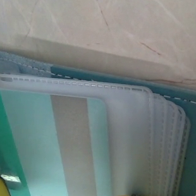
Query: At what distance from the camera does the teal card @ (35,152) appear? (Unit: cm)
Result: 9.6 centimeters
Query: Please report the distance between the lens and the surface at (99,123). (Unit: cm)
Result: 8.0 centimeters
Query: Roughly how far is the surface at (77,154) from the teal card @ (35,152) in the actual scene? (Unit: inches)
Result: 0.7 inches
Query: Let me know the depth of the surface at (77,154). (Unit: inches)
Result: 3.5 inches
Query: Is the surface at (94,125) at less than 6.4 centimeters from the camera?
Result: no
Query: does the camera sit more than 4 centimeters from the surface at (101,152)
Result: yes
